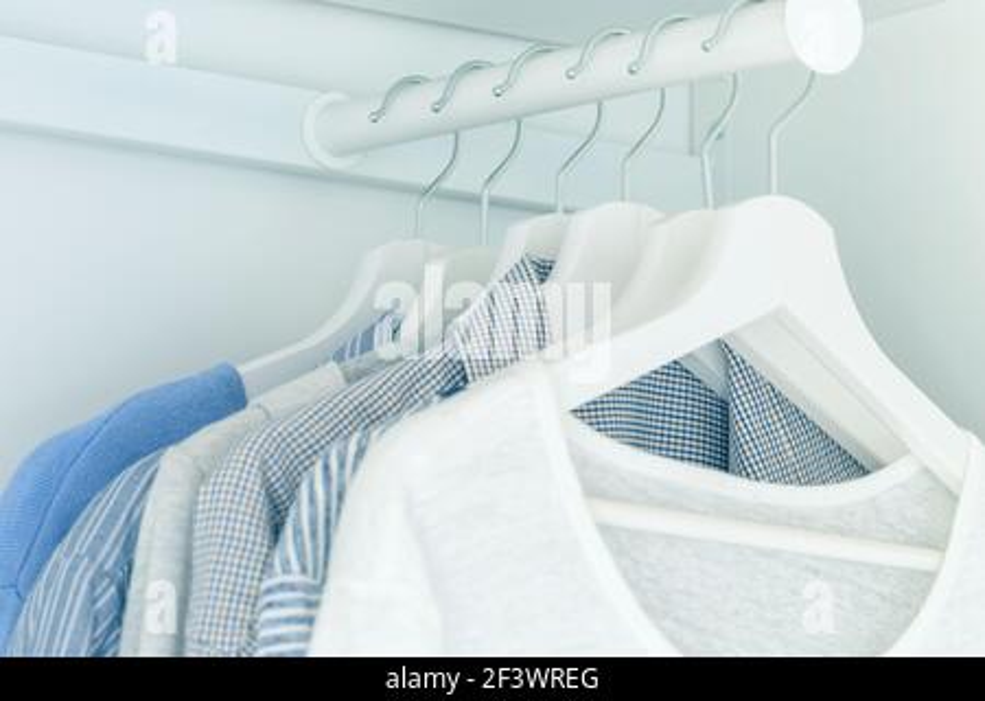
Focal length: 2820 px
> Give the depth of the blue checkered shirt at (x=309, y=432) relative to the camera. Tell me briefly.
194cm from the camera.
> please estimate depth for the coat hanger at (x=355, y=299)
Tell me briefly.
Roughly 232cm.
